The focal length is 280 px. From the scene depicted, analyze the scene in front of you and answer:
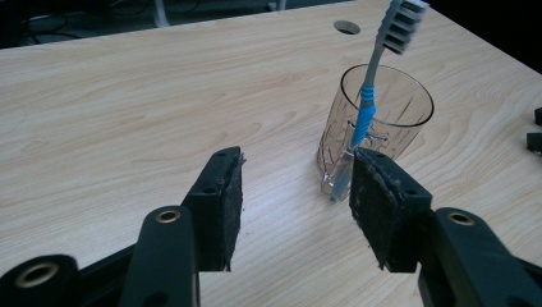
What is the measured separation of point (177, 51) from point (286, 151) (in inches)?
8.82

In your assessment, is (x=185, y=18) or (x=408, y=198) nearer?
(x=408, y=198)

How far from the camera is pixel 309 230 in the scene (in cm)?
25.2

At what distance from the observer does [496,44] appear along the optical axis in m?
0.585

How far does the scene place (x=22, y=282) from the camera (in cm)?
5.1

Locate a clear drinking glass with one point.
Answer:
(376, 125)

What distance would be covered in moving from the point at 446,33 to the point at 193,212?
2.069ft

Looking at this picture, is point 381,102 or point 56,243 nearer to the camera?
point 56,243

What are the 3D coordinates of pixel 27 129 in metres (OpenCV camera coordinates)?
(-0.248, -0.024, 0.280)

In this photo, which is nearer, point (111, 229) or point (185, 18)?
point (111, 229)

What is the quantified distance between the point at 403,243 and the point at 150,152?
0.860ft

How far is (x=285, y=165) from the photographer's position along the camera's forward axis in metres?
0.293

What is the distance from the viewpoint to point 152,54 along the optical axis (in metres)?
0.380

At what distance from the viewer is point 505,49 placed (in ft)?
1.891

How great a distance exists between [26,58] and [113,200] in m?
0.250

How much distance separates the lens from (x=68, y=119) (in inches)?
11.61

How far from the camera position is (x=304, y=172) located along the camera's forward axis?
0.956 feet

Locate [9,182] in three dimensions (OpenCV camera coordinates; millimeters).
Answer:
(-232, 25, 244)
